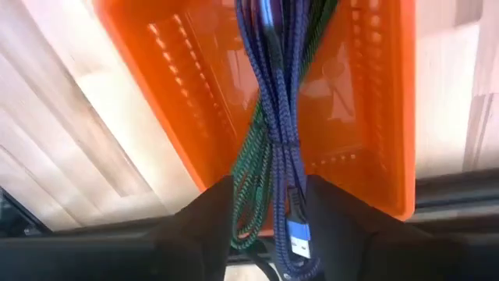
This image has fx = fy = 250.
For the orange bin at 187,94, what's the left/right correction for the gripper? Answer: left by 4.5 cm
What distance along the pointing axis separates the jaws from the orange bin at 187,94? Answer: around 4.8 cm
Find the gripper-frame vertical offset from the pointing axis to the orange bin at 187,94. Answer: up by 3.1 cm
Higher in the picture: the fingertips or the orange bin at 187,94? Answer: the orange bin at 187,94
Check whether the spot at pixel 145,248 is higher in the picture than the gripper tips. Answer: no
